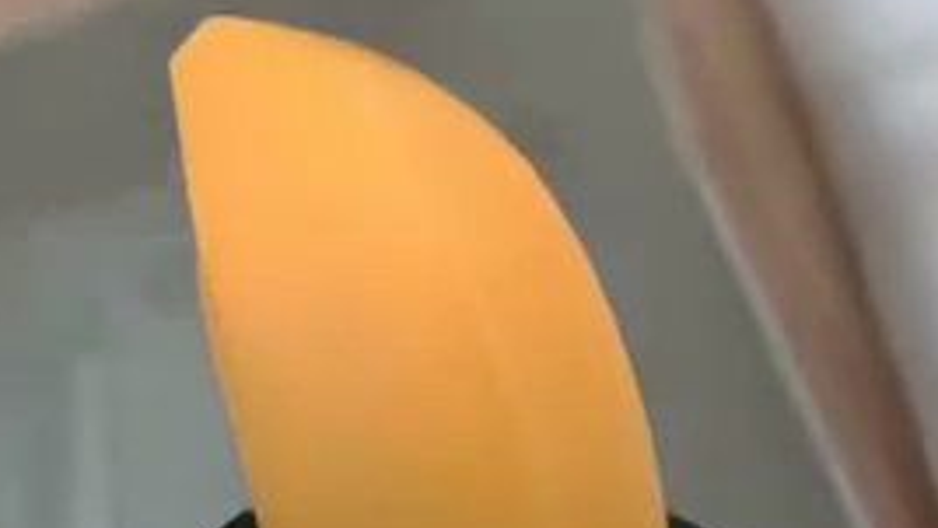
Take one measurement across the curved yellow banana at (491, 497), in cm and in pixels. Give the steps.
Real size ≈ 2.9 cm
Edge pixels: (259, 517), (657, 483)
Apparent size = √((657 − 259)² + (517 − 483)²) = 399 px
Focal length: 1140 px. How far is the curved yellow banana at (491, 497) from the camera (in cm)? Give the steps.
Distance from the camera = focal length × real size / apparent size = 1140 × 2.9 / 399 = 8.3 cm
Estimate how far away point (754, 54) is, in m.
0.182
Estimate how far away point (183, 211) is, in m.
0.183
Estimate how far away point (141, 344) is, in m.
0.180
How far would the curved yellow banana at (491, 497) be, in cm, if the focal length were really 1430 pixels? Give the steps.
Distance from the camera = focal length × real size / apparent size = 1430 × 2.9 / 399 = 10.4 cm
